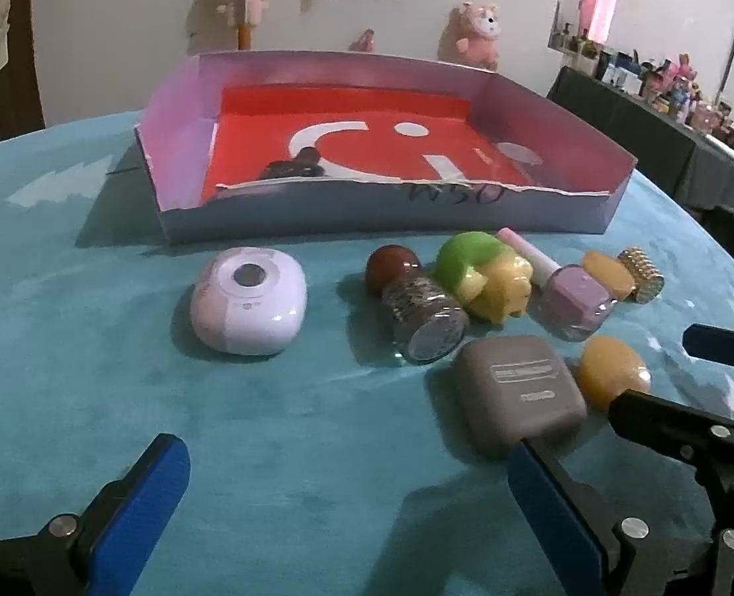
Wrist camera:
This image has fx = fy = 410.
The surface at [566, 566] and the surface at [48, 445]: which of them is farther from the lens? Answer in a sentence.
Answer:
Of the surface at [566, 566] and the surface at [48, 445], the one sitting further away is the surface at [48, 445].
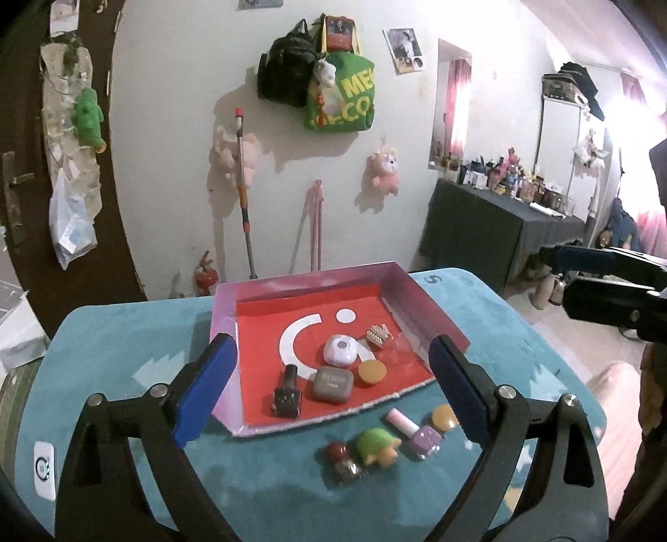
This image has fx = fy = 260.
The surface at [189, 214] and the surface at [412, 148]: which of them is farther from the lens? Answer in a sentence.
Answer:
Of the surface at [189, 214] and the surface at [412, 148], the one sitting further away is the surface at [412, 148].
